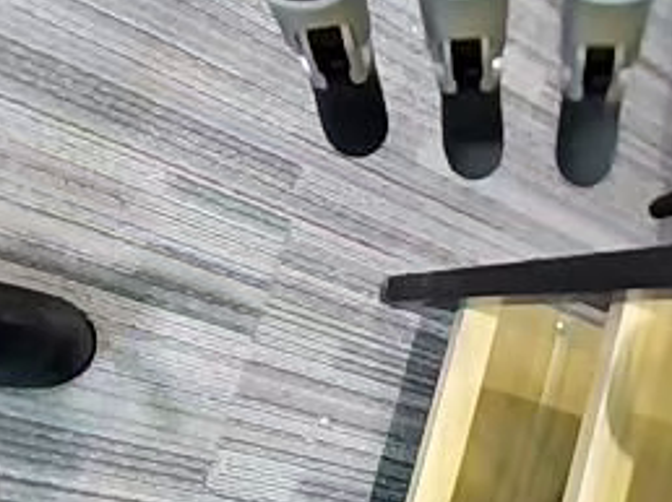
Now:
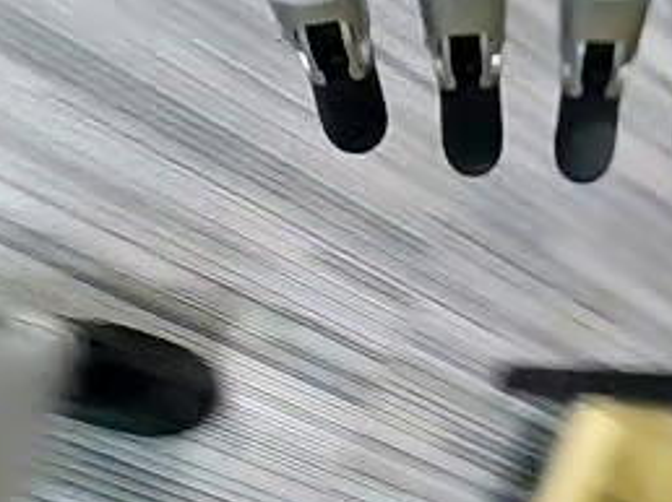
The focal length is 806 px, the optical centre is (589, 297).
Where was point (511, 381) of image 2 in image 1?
[391, 290]
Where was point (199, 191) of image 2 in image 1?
[39, 129]
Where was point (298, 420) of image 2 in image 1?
[184, 355]
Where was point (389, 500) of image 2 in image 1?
[291, 424]
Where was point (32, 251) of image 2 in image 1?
out of view
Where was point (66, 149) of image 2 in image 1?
out of view
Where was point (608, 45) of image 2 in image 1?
on the gripper
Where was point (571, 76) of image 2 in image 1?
on the gripper
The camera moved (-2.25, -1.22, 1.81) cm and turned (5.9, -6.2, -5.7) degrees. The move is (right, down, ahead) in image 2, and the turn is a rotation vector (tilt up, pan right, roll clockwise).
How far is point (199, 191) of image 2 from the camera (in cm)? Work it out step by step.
Same point in image 1: (39, 129)
Lens distortion: small
Corrected for the turn = (39, 129) rotated by (-5.9, 6.2, 5.7) degrees = (180, 177)
Parallax in x = 180 - 199 = -19 px
Pixels from centre = 180 - 589 = -409 px
Depth = (focal length × move right - pixels from centre × move ahead) / parallax = (806 × (-2.25) - (-409) × 1.81) / (-19) = (-1813.5 - (-740.29)) / (-19) = -1073.21 / (-19) = 56.5 cm
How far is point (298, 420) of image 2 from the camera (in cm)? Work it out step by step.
Same point in image 1: (184, 355)
Lens distortion: small
Corrected for the turn = (184, 355) rotated by (-5.9, 6.2, 5.7) degrees = (277, 400)
Parallax in x = 277 - 298 = -21 px
Pixels from centre = 277 - 589 = -312 px
Depth = (focal length × move right - pixels from centre × move ahead) / parallax = (806 × (-2.25) - (-312) × 1.81) / (-21) = (-1813.5 - (-564.72)) / (-21) = -1248.78 / (-21) = 59.5 cm
